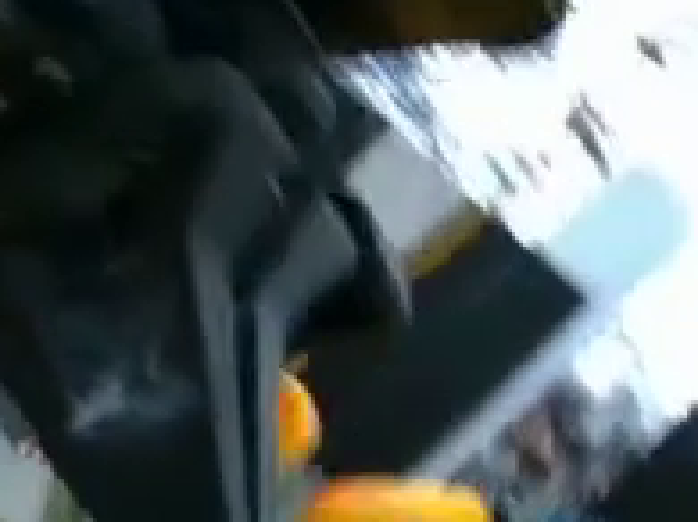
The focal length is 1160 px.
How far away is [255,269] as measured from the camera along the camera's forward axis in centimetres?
19.4

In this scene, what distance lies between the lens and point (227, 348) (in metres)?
0.189

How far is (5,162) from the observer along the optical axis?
0.605 feet

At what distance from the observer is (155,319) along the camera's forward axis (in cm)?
18.8

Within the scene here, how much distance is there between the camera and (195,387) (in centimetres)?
18.4

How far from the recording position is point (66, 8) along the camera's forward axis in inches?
6.75

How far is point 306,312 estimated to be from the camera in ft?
0.716
